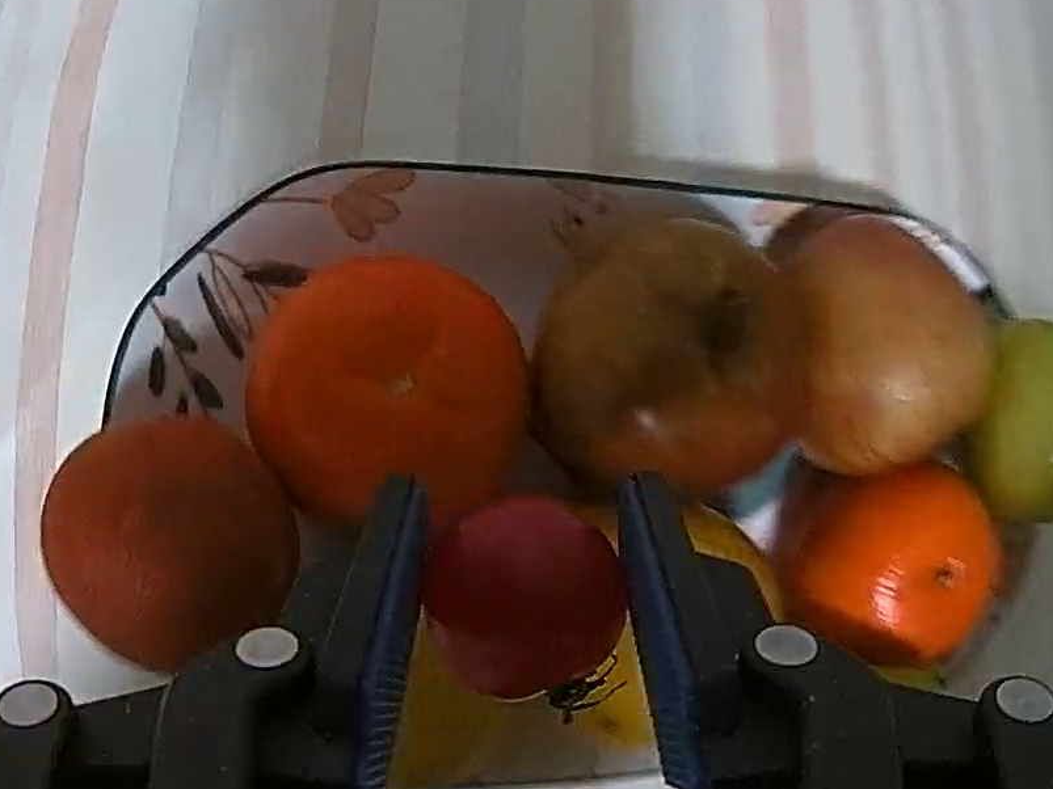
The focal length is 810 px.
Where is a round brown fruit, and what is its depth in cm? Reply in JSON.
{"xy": [668, 347], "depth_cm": 16.4}
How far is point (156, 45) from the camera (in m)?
0.21
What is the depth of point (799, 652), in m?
0.08
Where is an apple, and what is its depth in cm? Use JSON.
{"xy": [1047, 431], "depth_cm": 18.1}
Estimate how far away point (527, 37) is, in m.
0.24
